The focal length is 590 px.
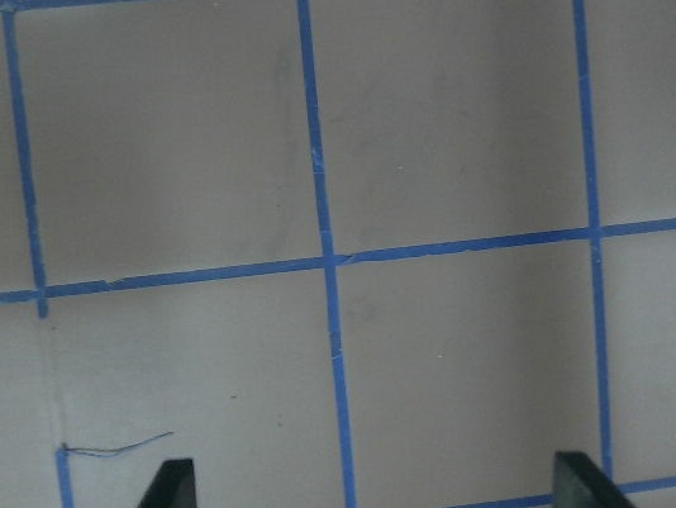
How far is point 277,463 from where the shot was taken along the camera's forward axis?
0.520 meters

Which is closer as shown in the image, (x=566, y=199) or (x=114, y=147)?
(x=114, y=147)

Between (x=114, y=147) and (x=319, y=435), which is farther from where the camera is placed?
(x=319, y=435)

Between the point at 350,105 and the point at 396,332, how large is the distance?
0.201 m

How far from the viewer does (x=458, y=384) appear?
52.8 cm

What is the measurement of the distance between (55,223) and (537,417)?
455 mm

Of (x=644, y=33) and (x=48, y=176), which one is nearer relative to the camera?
(x=48, y=176)

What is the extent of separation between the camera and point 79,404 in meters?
0.502

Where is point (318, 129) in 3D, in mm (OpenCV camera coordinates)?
(-17, -106, 503)

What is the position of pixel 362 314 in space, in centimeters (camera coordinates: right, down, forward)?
(2.2, 5.3, 51.7)

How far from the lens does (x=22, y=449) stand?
19.73 inches

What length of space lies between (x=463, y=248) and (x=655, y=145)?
7.64 inches

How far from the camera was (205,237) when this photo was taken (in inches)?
19.75

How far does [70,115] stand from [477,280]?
37.5 cm

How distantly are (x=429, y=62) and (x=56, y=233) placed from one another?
1.142 feet

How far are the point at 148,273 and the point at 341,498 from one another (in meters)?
0.262

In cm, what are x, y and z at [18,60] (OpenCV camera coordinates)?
(-26.3, -16.0, 47.9)

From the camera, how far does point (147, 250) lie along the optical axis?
498 mm

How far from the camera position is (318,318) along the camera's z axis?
20.25 inches

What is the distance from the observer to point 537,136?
0.518 meters

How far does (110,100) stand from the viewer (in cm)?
48.7
